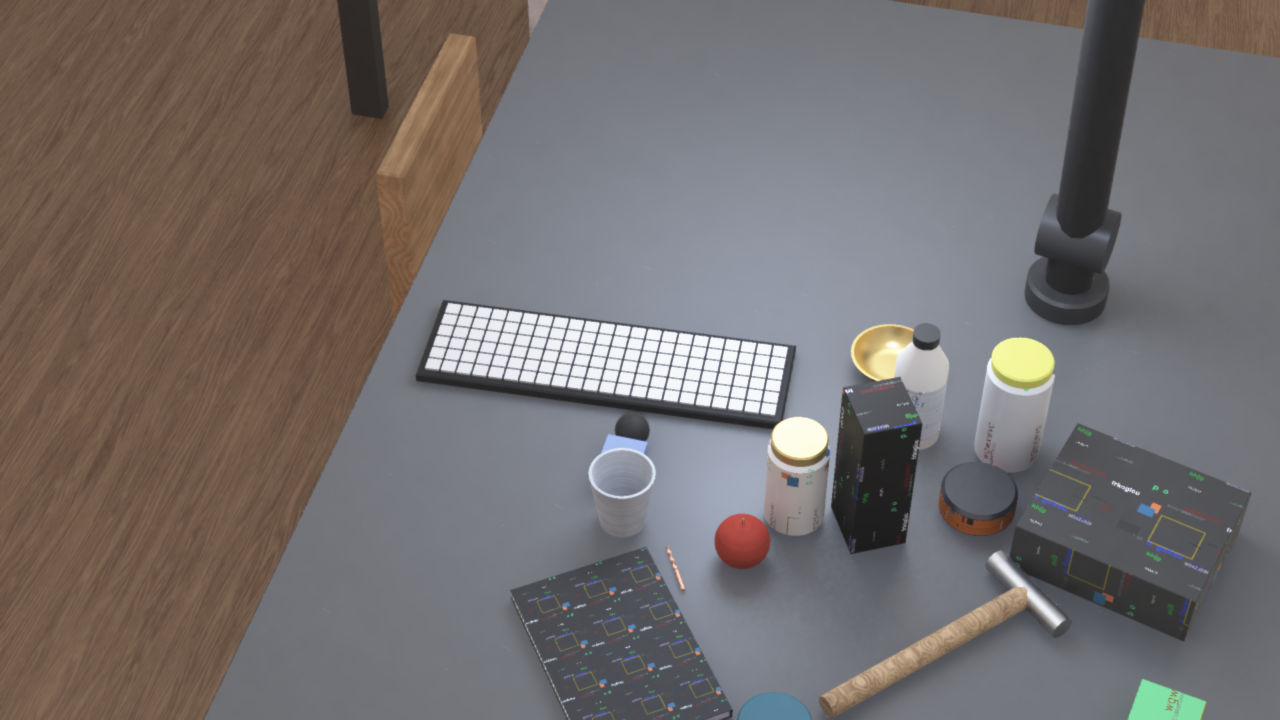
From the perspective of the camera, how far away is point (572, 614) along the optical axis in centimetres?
219.8

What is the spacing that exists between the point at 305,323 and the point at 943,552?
167.8 cm

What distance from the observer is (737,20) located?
9.683ft

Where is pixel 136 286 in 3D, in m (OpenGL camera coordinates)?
(-0.900, 0.131, -3.717)

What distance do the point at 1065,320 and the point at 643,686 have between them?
0.741 metres

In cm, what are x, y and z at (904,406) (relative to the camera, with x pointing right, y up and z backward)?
(27.5, -4.8, -216.0)

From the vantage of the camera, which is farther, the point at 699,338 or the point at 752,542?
the point at 699,338

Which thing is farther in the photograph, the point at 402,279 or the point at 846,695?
the point at 402,279

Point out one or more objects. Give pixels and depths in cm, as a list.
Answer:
- hammer (954, 635): 216.6 cm
- box (875, 464): 217.1 cm

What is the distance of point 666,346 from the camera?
8.110 feet

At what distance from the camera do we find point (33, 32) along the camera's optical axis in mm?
4242

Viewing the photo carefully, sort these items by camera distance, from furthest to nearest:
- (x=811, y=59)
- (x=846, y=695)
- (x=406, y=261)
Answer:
(x=406, y=261)
(x=811, y=59)
(x=846, y=695)

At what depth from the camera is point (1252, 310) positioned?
2538mm

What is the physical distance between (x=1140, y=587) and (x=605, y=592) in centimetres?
56.1

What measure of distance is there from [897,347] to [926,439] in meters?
0.158

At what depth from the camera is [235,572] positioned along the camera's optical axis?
3262 millimetres

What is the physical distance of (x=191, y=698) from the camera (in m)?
3.095

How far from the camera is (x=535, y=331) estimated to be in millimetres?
2490
